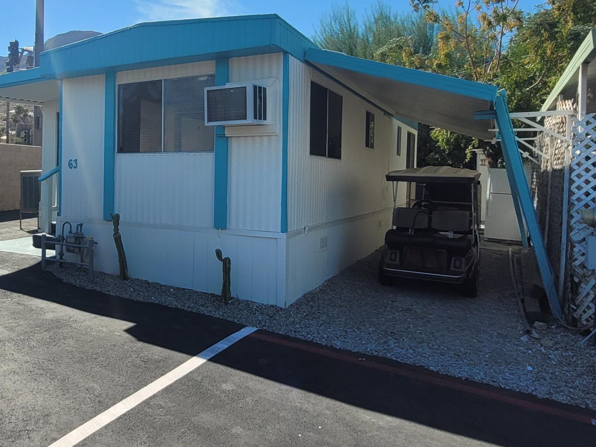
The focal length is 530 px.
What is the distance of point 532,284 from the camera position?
10.2 meters

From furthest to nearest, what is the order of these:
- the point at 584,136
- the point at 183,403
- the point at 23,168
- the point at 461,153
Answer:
the point at 461,153 → the point at 23,168 → the point at 584,136 → the point at 183,403

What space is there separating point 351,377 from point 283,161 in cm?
304

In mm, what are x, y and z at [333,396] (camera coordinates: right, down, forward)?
(242, 1487, 4918)

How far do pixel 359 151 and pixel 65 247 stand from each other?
6.16 m

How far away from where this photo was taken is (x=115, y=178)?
8303mm

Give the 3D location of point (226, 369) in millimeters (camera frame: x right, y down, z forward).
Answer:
(-753, 1407, 5223)

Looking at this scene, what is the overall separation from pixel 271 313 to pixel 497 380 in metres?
2.67

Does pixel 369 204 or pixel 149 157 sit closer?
pixel 149 157

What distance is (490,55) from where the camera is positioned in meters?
21.3

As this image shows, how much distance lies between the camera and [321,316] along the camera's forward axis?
286 inches

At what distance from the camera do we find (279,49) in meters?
7.04

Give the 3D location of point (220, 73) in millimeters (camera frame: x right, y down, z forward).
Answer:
(-1150, -2182, 7372)

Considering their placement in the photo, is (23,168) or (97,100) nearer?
(97,100)

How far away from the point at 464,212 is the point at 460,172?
1130mm

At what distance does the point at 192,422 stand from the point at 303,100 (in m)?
5.09

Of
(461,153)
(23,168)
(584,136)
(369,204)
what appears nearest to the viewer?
(584,136)

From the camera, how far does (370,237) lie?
12.8 metres

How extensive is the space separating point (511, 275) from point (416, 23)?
17919 millimetres

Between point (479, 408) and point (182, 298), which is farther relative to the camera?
point (182, 298)

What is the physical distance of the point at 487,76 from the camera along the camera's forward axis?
2072 centimetres

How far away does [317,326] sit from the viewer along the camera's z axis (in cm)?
683

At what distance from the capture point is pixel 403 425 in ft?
14.8
